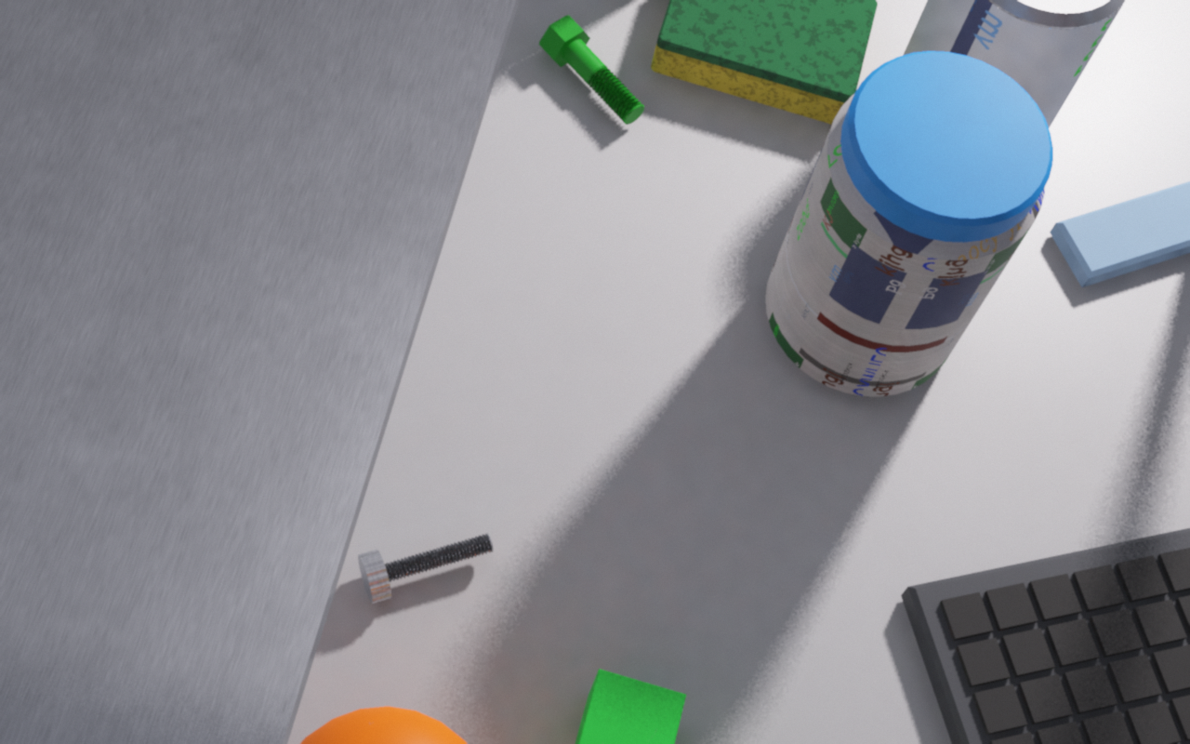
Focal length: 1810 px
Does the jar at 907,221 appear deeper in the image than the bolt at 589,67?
no

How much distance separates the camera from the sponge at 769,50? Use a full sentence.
Looking through the camera, the sponge at 769,50 is about 80.5 cm away.

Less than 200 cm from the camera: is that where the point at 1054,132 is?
yes

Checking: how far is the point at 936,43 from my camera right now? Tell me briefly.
The scene depth at the point at 936,43 is 77.1 cm.

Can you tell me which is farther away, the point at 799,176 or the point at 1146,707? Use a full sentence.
Comparing the point at 1146,707 and the point at 799,176, the more distant object is the point at 799,176.

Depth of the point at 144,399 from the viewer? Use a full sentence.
The range from the camera to the point at 144,399 is 140.0 cm.

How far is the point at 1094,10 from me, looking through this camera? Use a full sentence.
Seen from the camera, the point at 1094,10 lies at a depth of 72.7 cm.

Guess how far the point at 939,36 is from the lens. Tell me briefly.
The depth of the point at 939,36 is 76.8 cm.

